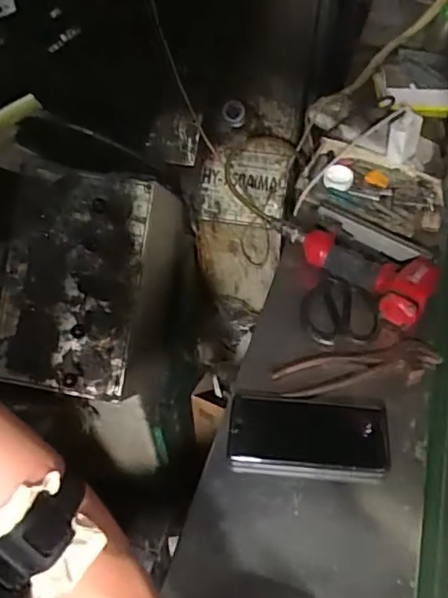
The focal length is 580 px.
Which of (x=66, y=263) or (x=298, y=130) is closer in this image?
(x=66, y=263)

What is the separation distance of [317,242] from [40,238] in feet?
1.52

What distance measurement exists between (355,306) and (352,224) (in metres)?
0.15

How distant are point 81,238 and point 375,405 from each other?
1.783ft

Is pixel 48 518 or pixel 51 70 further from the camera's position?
pixel 51 70

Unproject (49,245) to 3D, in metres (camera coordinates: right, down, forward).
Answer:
(-0.284, -0.088, 0.943)

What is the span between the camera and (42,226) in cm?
94.0

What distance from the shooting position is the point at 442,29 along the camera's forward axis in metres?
1.40

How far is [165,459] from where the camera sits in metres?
1.25

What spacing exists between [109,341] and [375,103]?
2.231 ft

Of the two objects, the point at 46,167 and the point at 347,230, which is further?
the point at 46,167

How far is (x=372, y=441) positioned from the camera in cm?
59.3

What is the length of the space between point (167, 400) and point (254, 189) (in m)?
0.47

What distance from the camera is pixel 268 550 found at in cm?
55.8

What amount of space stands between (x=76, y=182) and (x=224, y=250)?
40.0cm

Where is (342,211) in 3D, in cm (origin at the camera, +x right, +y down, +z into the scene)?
(17.9, -13.2, 85.8)

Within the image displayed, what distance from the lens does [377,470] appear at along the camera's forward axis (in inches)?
22.52

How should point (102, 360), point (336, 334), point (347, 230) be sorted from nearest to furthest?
1. point (336, 334)
2. point (347, 230)
3. point (102, 360)

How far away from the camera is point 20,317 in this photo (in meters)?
0.94

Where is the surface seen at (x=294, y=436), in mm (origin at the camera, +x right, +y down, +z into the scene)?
(74, 142, 606)

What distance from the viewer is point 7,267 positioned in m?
0.94

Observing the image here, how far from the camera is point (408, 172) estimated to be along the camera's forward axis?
94.8 centimetres

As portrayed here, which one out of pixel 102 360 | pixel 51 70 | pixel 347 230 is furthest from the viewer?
pixel 51 70
